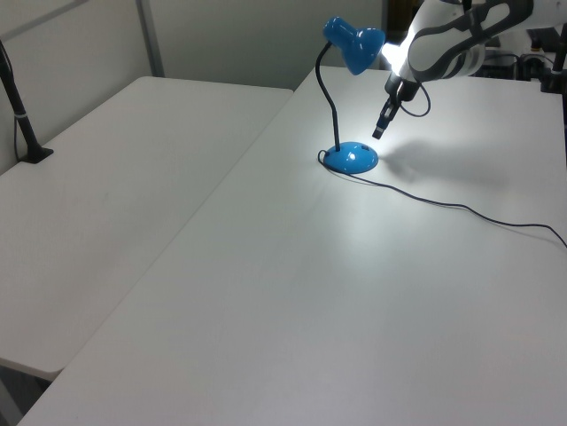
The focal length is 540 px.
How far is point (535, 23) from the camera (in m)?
0.949
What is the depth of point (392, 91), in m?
1.249
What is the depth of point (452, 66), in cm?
106.3
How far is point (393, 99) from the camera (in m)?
1.254
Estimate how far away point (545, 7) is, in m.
0.924
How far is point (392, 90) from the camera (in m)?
1.248
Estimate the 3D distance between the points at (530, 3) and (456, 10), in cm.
20.4
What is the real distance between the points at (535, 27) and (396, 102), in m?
0.356
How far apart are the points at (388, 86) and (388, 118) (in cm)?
7.3
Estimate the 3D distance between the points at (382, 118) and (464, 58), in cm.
24.7
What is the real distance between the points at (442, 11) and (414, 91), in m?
0.192
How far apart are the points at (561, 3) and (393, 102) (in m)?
0.417
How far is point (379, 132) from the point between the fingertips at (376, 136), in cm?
2.4
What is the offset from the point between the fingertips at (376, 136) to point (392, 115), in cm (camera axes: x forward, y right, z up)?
-6.4, 2.7, 4.0
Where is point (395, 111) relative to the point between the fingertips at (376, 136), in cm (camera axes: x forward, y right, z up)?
-7.4, 3.2, 4.9
